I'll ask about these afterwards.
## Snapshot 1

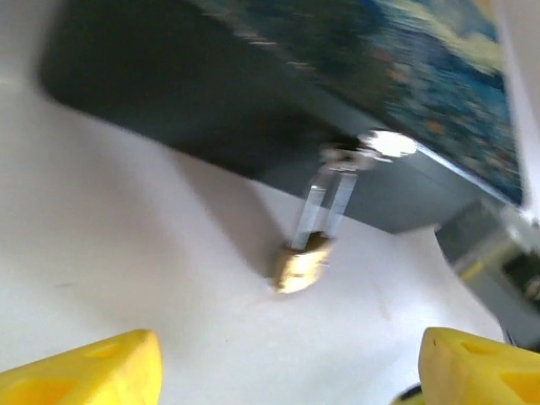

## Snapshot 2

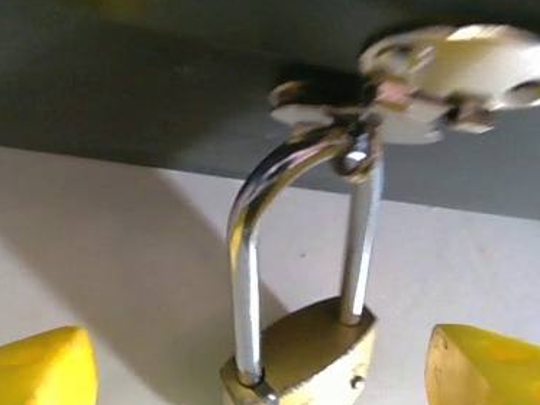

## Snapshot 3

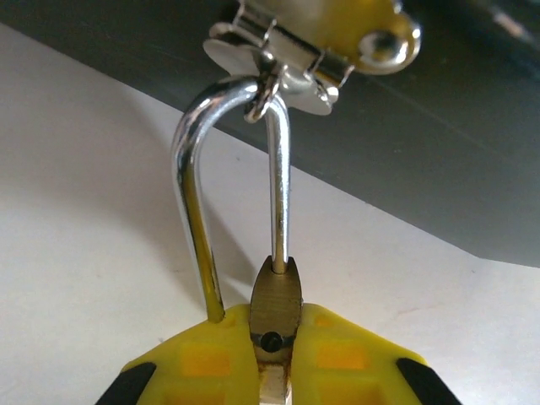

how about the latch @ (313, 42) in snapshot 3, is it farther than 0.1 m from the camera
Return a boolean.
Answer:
False
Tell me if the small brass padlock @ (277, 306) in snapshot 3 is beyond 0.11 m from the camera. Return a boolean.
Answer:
False
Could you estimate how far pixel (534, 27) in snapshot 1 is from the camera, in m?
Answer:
0.623 m.
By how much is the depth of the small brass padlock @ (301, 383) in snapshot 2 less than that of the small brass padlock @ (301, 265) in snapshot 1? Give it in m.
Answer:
0.101 m.
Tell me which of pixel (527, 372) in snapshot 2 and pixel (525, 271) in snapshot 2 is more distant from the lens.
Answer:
Pixel (525, 271) in snapshot 2.
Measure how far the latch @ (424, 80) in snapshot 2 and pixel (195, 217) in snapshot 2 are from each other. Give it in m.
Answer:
0.074 m.
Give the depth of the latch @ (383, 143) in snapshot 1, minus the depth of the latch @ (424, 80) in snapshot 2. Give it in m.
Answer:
0.109 m.
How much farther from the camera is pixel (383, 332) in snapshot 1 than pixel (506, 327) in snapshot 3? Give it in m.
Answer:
0.116 m.
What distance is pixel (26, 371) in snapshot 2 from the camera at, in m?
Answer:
0.077 m.
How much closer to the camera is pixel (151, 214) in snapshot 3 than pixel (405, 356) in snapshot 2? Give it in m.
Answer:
0.035 m.
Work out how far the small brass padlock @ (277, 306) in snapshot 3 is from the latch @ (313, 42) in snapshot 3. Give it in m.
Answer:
0.059 m.
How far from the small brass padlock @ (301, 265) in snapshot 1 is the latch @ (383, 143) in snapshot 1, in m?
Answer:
0.072 m.
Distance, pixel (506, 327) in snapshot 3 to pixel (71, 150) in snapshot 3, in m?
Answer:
0.177 m.
